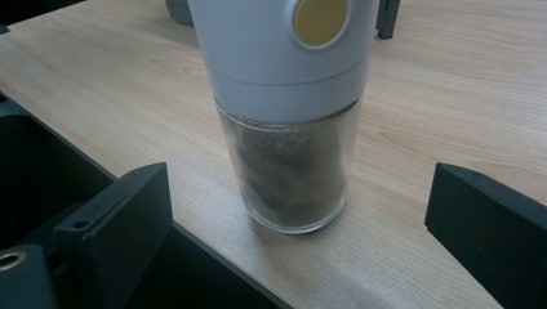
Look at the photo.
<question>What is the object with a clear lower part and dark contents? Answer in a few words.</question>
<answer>Probably a pepper or spice grinder</answer>
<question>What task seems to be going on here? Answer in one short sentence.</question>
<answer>The gripper seems to be lining up to grasp a container standing on a table.</answer>
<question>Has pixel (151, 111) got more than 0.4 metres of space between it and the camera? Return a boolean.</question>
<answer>False</answer>
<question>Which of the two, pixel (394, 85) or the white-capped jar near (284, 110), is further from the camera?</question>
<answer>pixel (394, 85)</answer>
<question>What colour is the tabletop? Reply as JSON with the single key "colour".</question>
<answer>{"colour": "light brown"}</answer>
